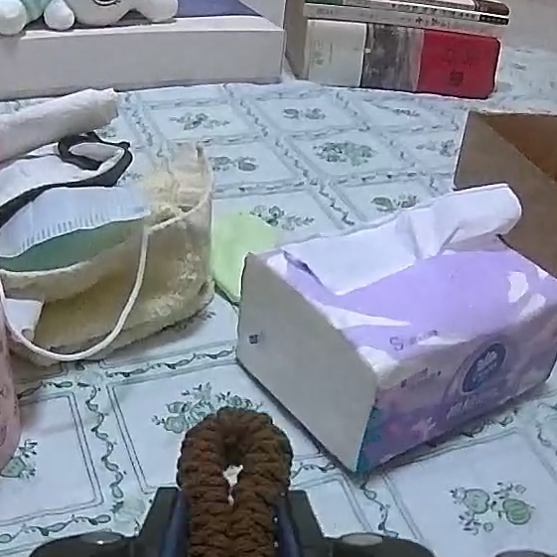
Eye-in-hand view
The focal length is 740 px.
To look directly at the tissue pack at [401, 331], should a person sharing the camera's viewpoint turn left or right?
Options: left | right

right

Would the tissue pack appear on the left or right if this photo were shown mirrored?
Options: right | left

left

